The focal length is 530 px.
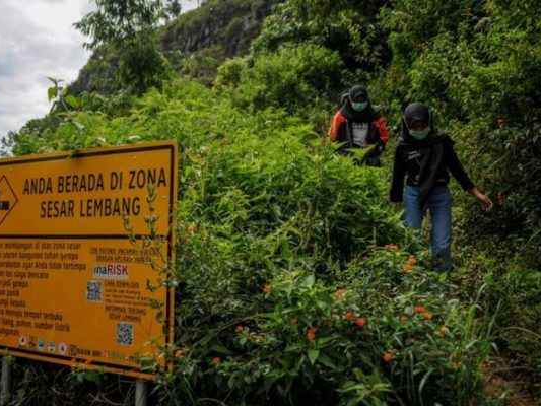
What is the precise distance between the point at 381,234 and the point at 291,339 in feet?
4.89

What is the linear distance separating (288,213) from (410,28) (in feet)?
21.1

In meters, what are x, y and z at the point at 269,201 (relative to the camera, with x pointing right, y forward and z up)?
(-0.01, 3.35, 0.01)

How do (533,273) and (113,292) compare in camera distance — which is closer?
(113,292)

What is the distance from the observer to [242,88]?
12.2 meters

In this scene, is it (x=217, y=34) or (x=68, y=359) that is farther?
(x=217, y=34)

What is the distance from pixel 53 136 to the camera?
4.31 meters

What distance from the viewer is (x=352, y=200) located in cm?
343

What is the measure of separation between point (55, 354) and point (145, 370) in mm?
600

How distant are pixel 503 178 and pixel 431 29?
12.6ft

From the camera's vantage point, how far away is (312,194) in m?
3.33

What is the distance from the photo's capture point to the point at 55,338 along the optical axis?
8.18 feet

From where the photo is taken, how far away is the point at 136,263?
2291mm

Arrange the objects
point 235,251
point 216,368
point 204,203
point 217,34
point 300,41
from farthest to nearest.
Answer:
point 217,34 → point 300,41 → point 204,203 → point 235,251 → point 216,368

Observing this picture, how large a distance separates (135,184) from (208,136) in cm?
194

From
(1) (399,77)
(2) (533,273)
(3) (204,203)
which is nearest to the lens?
(3) (204,203)

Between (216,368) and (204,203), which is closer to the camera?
(216,368)

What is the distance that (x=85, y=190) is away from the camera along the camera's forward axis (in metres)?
2.55

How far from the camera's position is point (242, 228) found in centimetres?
302

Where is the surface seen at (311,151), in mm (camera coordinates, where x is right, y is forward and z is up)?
(300, 3957, 382)

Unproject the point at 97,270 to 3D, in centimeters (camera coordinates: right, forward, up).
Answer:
(-80, 241, -31)

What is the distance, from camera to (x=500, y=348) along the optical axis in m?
3.78

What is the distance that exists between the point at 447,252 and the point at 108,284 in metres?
2.91
